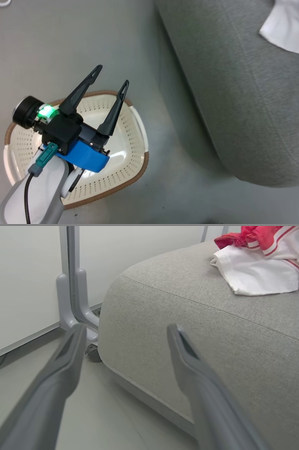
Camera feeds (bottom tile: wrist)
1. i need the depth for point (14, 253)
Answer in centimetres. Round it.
47 cm.
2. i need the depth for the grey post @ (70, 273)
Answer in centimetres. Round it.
65 cm.
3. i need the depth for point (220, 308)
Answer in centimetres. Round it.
33 cm.
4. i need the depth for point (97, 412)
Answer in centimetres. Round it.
54 cm.
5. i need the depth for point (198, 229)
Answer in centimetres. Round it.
130 cm.
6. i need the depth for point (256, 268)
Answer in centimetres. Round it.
34 cm.
